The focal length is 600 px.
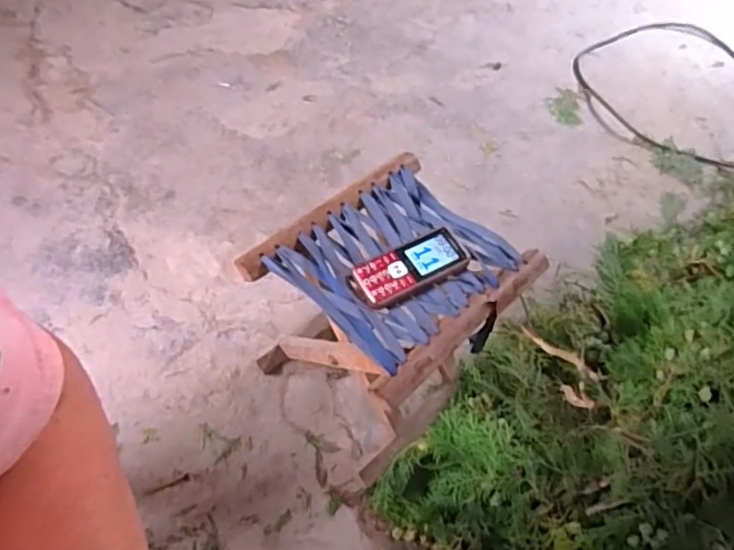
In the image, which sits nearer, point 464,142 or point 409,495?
point 409,495

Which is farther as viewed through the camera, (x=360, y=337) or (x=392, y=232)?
(x=392, y=232)

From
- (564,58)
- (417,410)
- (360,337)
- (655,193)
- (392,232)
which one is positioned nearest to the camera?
(360,337)

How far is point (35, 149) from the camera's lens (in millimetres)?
1045

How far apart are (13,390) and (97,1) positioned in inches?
57.26

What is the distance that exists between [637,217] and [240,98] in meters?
0.753

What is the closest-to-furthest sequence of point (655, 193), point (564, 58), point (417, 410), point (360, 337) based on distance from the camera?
point (360, 337), point (417, 410), point (655, 193), point (564, 58)

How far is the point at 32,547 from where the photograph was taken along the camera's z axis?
23.9cm

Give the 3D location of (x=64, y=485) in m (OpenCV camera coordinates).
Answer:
(-0.127, 0.089, 0.254)

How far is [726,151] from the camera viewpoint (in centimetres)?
114.1

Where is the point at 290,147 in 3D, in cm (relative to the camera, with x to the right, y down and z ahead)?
(-13.6, -22.7, 107.2)

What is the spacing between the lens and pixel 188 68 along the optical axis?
1.178 meters

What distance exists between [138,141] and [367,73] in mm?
479

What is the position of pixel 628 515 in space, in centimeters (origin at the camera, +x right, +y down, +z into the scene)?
(27.8, 25.4, 61.7)

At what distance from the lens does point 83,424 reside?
27.7 centimetres

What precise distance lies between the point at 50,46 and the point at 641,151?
3.865 feet

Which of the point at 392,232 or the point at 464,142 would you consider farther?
the point at 464,142

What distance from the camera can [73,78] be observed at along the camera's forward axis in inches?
45.64

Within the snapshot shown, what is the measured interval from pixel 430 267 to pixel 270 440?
31.8 cm

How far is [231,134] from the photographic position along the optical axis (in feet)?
3.561

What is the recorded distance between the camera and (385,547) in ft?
2.326

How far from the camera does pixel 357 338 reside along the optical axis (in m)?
0.597

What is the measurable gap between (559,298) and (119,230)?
693mm
